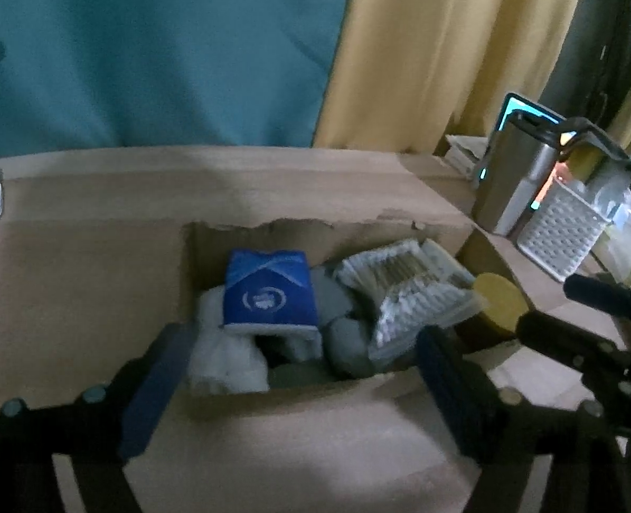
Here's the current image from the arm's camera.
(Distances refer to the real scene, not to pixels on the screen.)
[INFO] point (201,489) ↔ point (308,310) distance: 5 in.
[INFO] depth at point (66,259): 9 in.
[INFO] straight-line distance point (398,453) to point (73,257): 13 in.
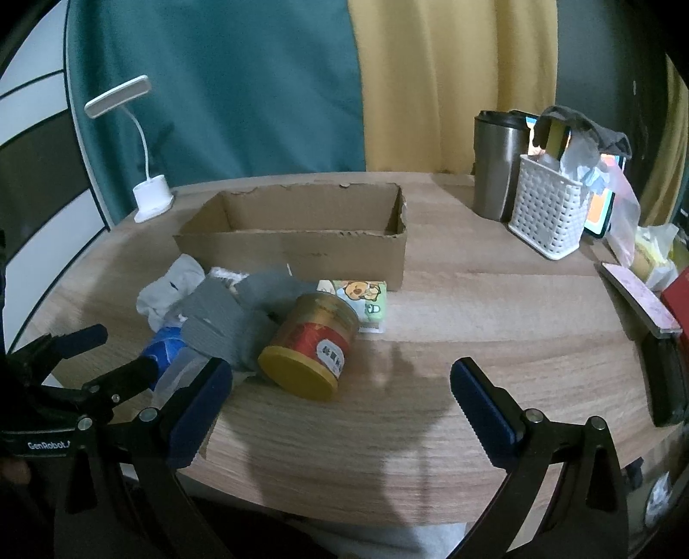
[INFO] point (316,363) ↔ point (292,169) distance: 21 in.
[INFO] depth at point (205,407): 3 in.
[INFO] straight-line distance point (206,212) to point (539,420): 15 in.
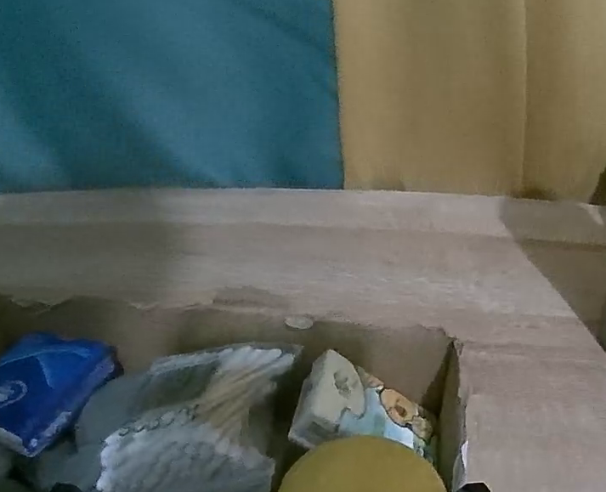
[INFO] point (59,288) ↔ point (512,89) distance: 15 in.
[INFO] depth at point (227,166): 19 in.
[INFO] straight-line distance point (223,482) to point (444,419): 4 in.
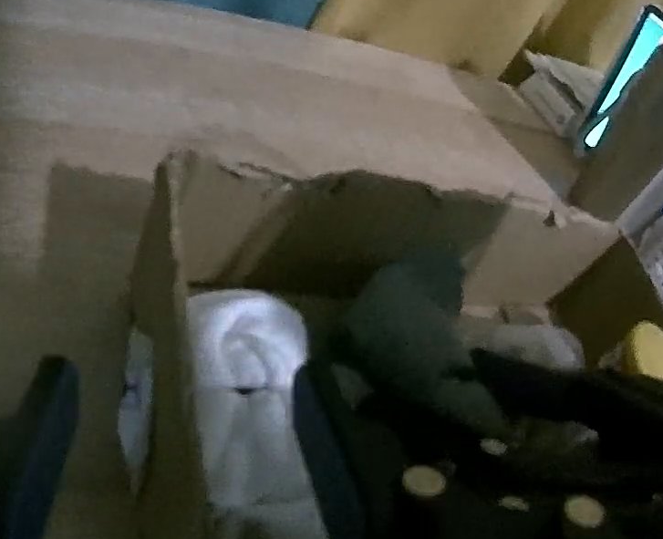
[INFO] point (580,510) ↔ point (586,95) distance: 21 in.
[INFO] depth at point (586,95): 20 in.
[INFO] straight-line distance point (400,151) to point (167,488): 11 in.
